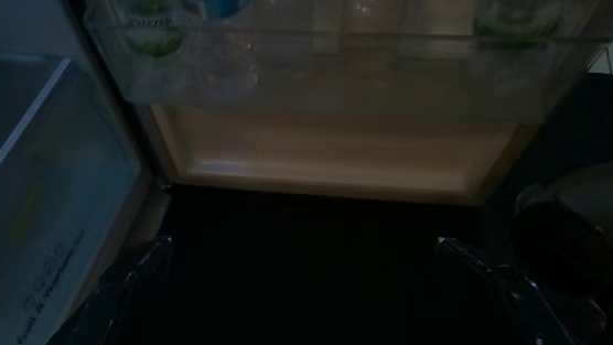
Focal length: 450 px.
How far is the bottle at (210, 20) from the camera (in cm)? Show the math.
Actual size ≈ 5.2 cm
Endpoints: (189, 24), (250, 15)
Size in pixels = sqrt((250 - 189)^2 + (24 - 15)^2) = 62 px
Depth = focal length * actual size / size in pixels = 450 * 5.2 / 62 = 37.7 cm
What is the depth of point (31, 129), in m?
0.492
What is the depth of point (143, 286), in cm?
8.7
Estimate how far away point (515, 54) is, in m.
0.365
